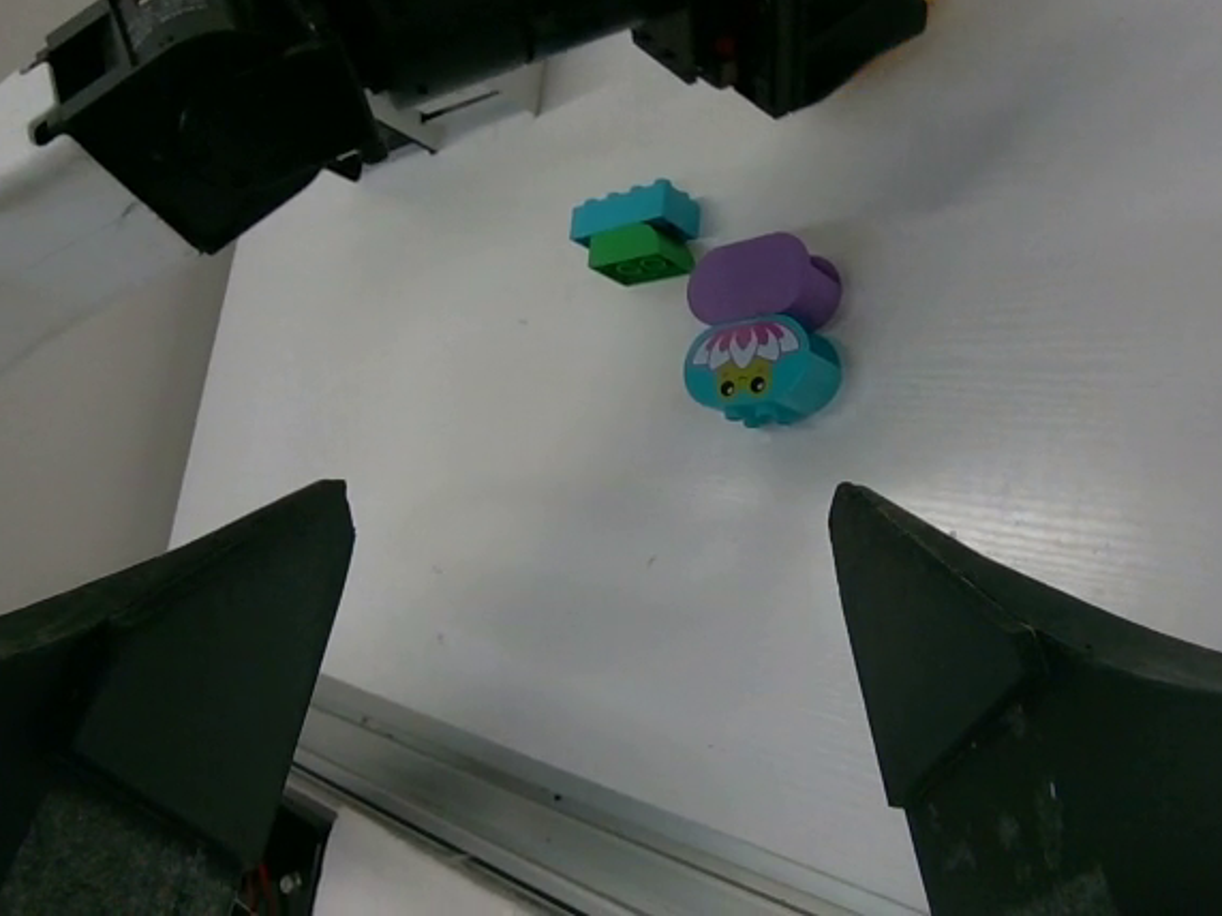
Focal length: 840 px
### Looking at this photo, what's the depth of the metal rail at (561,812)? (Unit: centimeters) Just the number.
42.2

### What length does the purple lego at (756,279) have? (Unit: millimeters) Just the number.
69

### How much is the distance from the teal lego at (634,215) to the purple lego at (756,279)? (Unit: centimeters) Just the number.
8.8

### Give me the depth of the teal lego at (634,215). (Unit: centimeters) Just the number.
42.8

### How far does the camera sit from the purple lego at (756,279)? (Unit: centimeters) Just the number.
37.0

